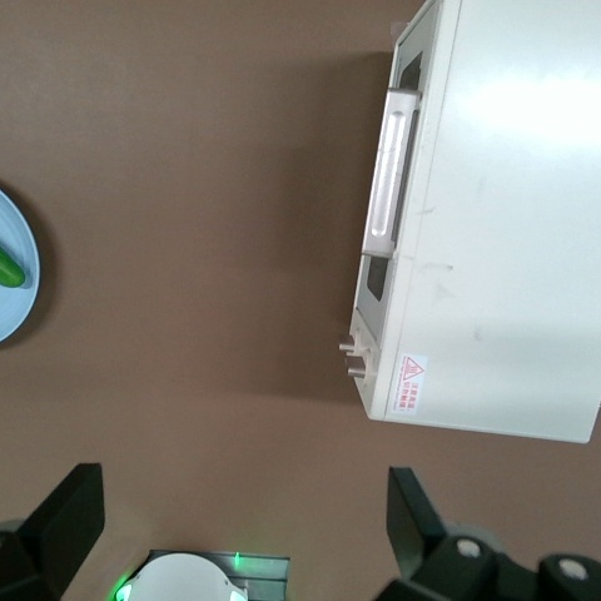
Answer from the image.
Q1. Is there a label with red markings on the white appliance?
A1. Yes, there is.

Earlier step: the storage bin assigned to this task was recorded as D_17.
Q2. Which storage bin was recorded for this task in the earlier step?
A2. The storage bin recorded for this task was D_17.

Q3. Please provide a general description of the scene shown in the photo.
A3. A white appliance resembling a toaster oven, with a long front handle and a warning label, rests on a plain brown surface. A light-coloured plate holding a green object is partly visible at the left edge. Black gripper parts and a white rounded device with green lights appear along the bottom.

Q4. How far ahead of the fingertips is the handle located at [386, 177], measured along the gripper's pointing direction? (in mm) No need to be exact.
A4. Around 254 millimetres forward.

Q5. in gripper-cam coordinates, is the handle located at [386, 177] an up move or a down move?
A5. In the picture, up.

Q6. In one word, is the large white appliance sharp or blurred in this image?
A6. Sharp.

